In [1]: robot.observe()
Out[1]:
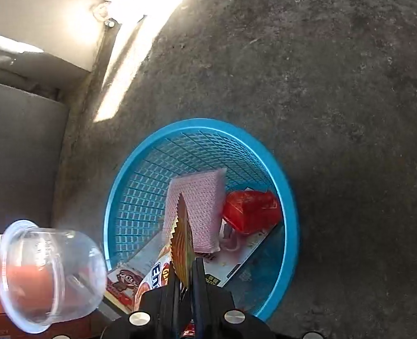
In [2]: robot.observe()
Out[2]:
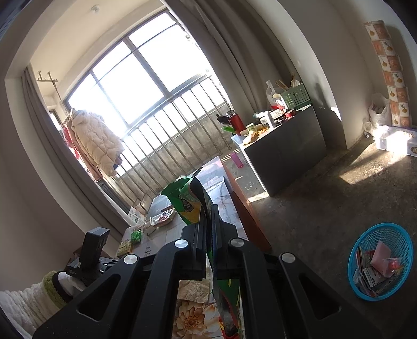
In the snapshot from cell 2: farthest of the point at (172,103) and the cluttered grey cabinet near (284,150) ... The point at (172,103).
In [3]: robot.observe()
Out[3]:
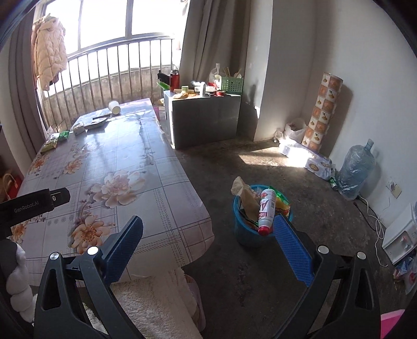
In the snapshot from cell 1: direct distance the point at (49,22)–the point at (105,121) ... 516 mm.
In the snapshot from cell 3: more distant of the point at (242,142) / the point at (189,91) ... The point at (242,142).
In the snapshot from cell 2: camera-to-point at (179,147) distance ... 2262 mm.
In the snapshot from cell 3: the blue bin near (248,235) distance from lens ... 582 mm.
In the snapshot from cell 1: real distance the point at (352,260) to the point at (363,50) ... 368 mm.
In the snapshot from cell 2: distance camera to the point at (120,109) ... 2074 mm.
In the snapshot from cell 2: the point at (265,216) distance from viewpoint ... 946 mm.
